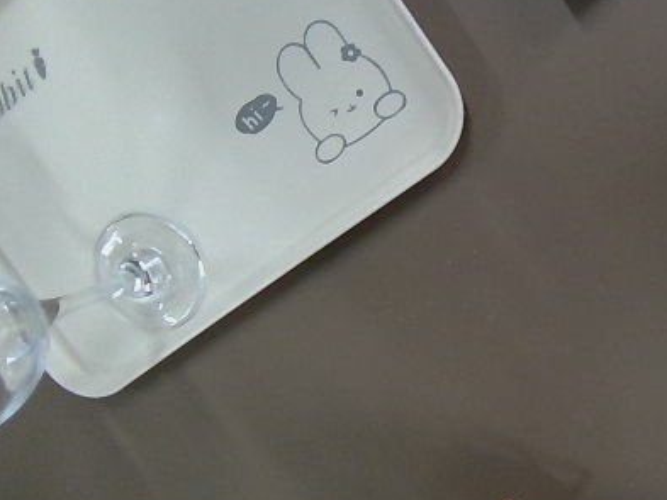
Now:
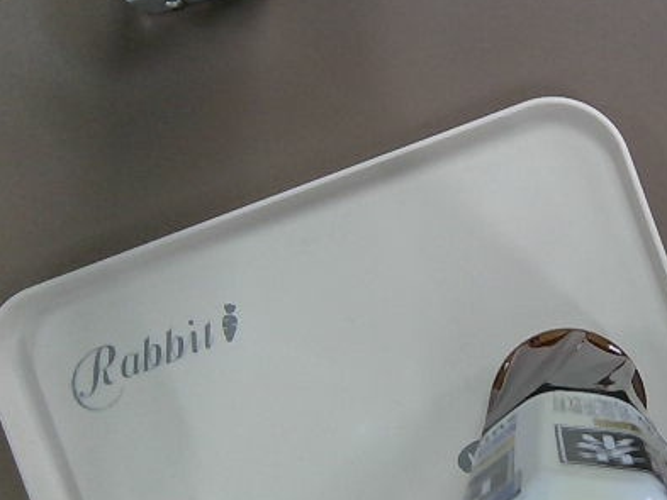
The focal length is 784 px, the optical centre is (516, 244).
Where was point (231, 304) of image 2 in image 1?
[35, 48]
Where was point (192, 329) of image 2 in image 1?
[16, 77]
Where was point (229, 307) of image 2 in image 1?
[35, 51]
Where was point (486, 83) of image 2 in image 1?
out of view
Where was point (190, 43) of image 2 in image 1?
out of view
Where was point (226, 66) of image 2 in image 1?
out of view
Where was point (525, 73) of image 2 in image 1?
out of view
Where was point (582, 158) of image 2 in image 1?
out of view
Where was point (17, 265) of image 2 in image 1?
out of view
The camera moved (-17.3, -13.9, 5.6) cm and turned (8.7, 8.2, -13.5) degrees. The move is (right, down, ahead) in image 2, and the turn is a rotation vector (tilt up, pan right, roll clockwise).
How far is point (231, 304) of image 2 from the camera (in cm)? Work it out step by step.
Same point in image 1: (35, 48)
Lens distortion: small
Without the rotation = (35, 48) rotated by (-8.7, -8.2, 13.5) degrees = (-60, 31)
Parallax in x = -60 - 231 = -291 px
Pixels from centre = -60 - 516 = -576 px
Depth = (focal length * move right - pixels from centre * move ahead) / parallax = (784 * (-17.3) - (-576) * 5.6) / (-291) = (-13563.2 - (-3225.6)) / (-291) = -10337.6 / (-291) = 35.5 cm
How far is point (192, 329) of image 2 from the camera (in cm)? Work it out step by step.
Same point in image 1: (16, 77)
Lens distortion: small
Without the rotation = (16, 77) rotated by (-8.7, -8.2, 13.5) degrees = (-92, 54)
Parallax in x = -92 - 192 = -284 px
Pixels from centre = -92 - 516 = -608 px
Depth = (focal length * move right - pixels from centre * move ahead) / parallax = (784 * (-17.3) - (-608) * 5.6) / (-284) = (-13563.2 - (-3404.8)) / (-284) = -10158.4 / (-284) = 35.8 cm
